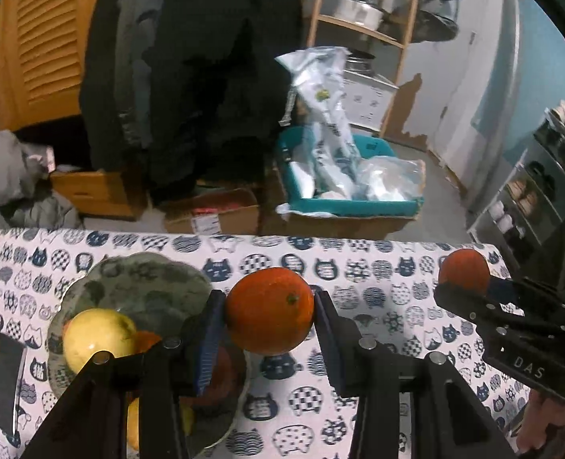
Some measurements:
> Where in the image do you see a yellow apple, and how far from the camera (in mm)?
(96,336), 140 millimetres
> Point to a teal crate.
(349,202)
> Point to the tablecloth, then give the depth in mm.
(369,294), 335 millimetres
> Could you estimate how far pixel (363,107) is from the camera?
643 millimetres
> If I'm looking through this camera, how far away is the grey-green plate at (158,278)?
287 millimetres
